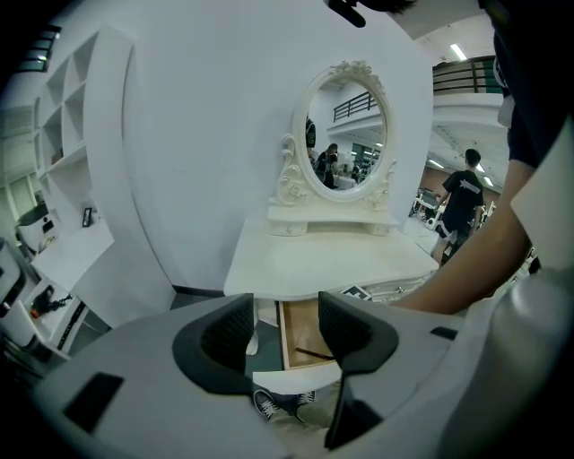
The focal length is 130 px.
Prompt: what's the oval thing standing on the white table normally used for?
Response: It's a mirror, used for looking at your reflection while grooming or doing makeup.

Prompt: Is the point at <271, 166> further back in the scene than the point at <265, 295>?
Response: Yes.

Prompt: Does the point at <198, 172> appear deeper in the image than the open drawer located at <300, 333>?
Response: Yes.

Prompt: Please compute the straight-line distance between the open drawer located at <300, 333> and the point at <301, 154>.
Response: Approx. 70.2 cm.

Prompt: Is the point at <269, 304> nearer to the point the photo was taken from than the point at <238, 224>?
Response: Yes.

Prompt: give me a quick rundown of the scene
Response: A gripper is facing a white vanity against a pale wall, with a person's arm reaching in from the right. White shelves and a desk are on the left, and someone in dark clothes is in the open room on the right. There's a railed upper level in the background.

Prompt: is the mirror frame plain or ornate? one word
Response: Ornate

